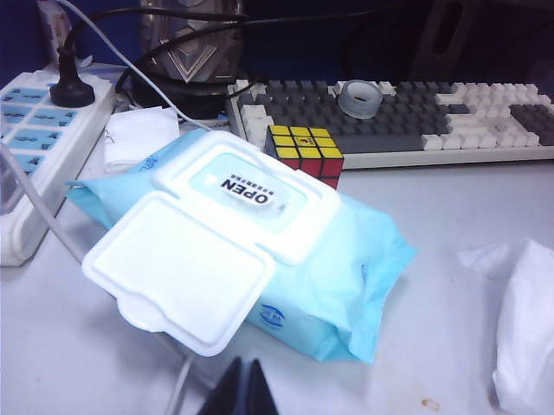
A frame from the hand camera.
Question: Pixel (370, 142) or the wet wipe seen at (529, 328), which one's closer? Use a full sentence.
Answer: In the comparison between the wet wipe seen at (529, 328) and pixel (370, 142), the closer to the camera is the wet wipe seen at (529, 328).

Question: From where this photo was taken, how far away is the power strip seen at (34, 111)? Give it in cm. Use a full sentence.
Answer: The depth of the power strip seen at (34, 111) is 36.1cm.

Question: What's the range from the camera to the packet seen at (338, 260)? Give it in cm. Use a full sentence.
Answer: In camera coordinates, the packet seen at (338, 260) has a depth of 24.5cm.

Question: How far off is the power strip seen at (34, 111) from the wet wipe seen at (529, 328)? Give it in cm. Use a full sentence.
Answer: The estimated distance from the power strip seen at (34, 111) to the wet wipe seen at (529, 328) is 43.3cm.

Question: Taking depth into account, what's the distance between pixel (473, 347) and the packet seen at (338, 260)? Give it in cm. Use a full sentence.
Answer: The distance of pixel (473, 347) from the packet seen at (338, 260) is about 11.1cm.

